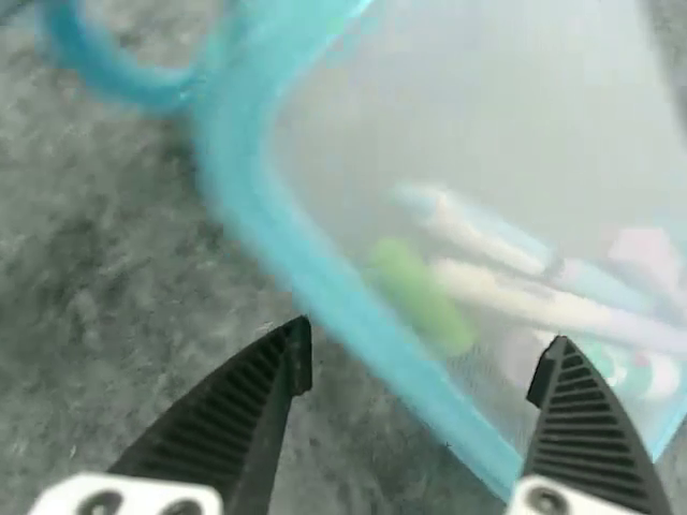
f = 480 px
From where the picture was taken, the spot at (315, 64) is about 182mm away.
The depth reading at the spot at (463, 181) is 194mm.
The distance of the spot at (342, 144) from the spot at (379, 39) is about 47mm.
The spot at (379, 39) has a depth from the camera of 191mm.
